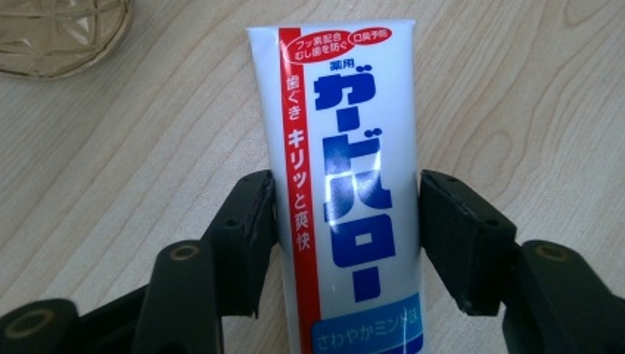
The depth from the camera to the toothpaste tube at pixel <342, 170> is 9 centimetres.
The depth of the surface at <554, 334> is 5 centimetres.
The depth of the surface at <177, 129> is 12 centimetres.
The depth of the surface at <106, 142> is 12 centimetres.
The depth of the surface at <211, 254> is 7 centimetres.
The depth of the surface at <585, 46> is 13 centimetres.
